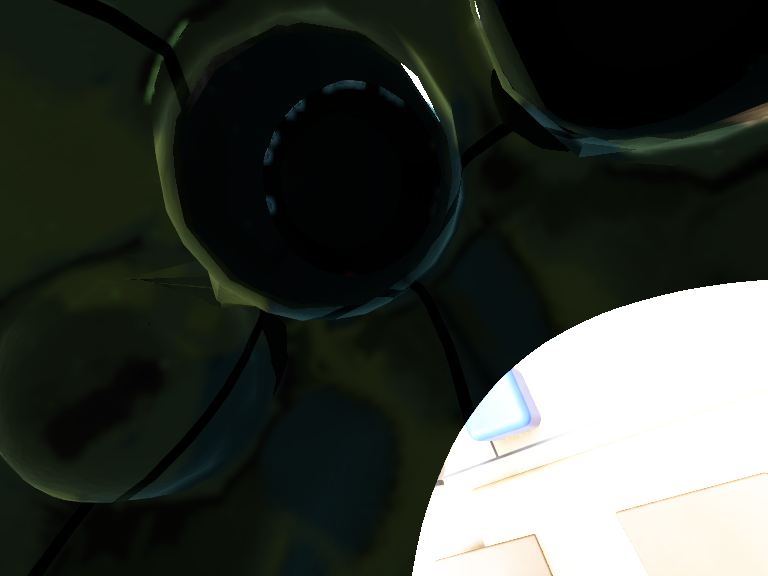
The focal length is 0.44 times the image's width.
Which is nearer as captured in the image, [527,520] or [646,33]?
[646,33]

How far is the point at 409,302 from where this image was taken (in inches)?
1.04

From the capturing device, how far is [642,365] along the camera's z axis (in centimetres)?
26.1

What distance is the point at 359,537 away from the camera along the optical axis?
1.9 cm

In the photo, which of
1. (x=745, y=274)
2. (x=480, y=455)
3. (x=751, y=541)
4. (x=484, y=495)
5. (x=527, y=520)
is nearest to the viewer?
(x=745, y=274)

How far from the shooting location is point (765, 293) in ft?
0.778

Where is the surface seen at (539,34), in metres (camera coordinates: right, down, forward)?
(0.008, -0.013, 0.019)

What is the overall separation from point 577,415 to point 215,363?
0.311m

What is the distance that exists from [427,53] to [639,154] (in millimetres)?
13

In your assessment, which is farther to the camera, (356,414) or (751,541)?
(751,541)

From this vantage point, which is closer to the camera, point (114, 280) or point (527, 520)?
point (114, 280)

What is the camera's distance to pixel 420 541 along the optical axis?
1.000 ft

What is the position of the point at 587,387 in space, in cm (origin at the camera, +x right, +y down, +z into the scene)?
(15.9, 7.8, 27.5)

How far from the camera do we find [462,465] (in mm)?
306

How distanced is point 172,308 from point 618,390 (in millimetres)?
315

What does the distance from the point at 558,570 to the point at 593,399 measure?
118mm

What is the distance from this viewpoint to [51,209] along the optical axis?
0.069 feet

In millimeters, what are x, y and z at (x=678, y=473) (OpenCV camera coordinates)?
(185, 117, 222)

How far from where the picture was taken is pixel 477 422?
0.263m

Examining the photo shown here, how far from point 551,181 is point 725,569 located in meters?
0.300

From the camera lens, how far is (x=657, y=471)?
0.745 feet

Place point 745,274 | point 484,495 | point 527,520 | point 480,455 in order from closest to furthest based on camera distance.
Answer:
point 745,274 → point 527,520 → point 484,495 → point 480,455

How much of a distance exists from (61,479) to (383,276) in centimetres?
2.4
